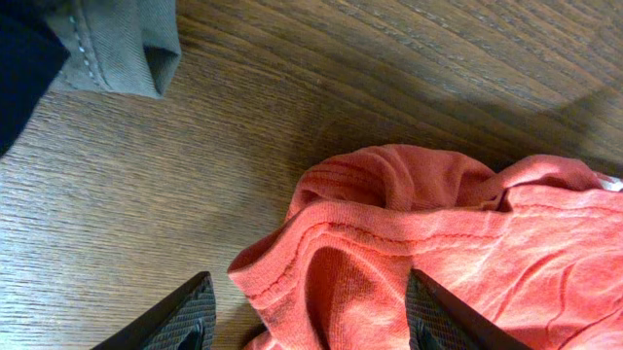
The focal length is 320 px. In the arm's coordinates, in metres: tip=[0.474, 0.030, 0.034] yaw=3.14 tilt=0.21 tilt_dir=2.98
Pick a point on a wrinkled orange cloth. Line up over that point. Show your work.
Wrinkled orange cloth: at (548, 287)
Where the gripper would land: (306, 278)
Offset right in the image ≈ 0.125 m
Offset up in the image ≈ -0.046 m
Image right, in the arm's axes = (cos(yaw), sin(yaw)) = (cos(3.14), sin(3.14)) = (-1.000, 0.002)
Image up, in the arm's axes = (-sin(yaw), cos(yaw)) = (-0.002, -1.000)
Move = offset right · image right + offset up · image up = 0.125 · (-1.000, 0.002) + (-0.046) · (-0.002, -1.000) = (-0.125, 0.046) m
Target = tip + move = (0.474, 0.030) + (-0.125, 0.046) = (0.349, 0.076) m
Length of the move = √((-0.125)² + 0.046²) = 0.133 m
Lined up before the move (within 0.02 m)? 0.133 ≥ 0.02, so no
